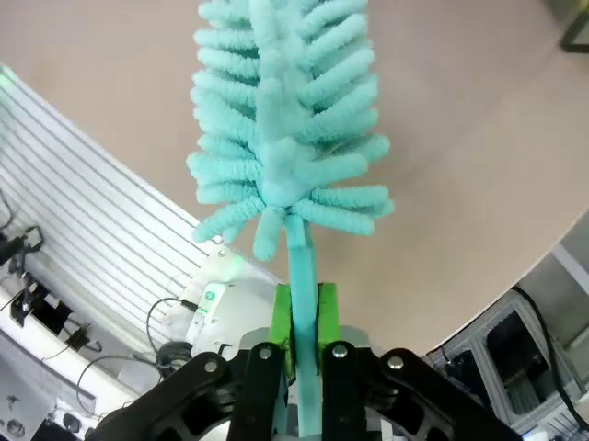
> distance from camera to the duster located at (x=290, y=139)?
3.9 in, roughly.
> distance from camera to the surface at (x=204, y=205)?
13.4 in, roughly.
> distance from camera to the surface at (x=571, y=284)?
50.5 in, roughly.
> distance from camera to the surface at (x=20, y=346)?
23.2 in, roughly.
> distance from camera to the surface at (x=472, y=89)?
10.2 in, roughly.
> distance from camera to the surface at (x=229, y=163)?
4.4 in, roughly.
